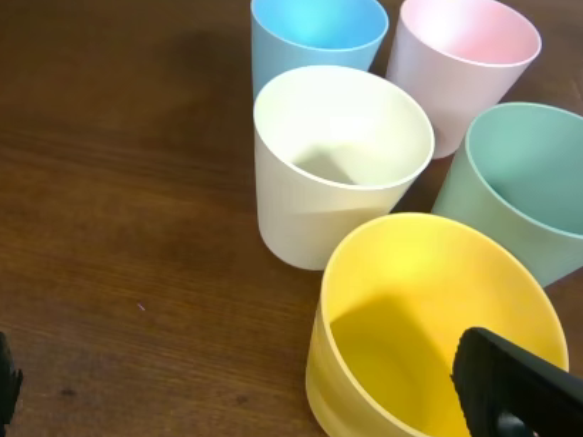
Tracing a straight line with your finger from the teal cup @ x=549, y=185 toward the yellow cup @ x=424, y=281, do you move left or right?
(A) right
(B) left
B
Someone behind the camera has a finger on the pink cup @ x=468, y=43. Should I tell them to slide it left or right to reach the blue cup @ x=319, y=20?
(A) right
(B) left
B
If you pull the yellow cup @ x=424, y=281 toward the centre of the photo, on which side of it are you, left or right?
(A) right
(B) left
B
For which would a laser rangefinder at the camera measure a longer light flight time: the blue cup @ x=319, y=20 or the yellow cup @ x=424, y=281?
(A) the blue cup
(B) the yellow cup
A
If this photo were flipped horizontally, would the blue cup @ x=319, y=20 appear on the right or left side of the gripper?
(A) left
(B) right
A
Once the picture is rotated 180 degrees, which would have the smaller top-origin y pixel value, the yellow cup @ x=424, y=281 or the blue cup @ x=319, y=20?
(A) the blue cup
(B) the yellow cup
B
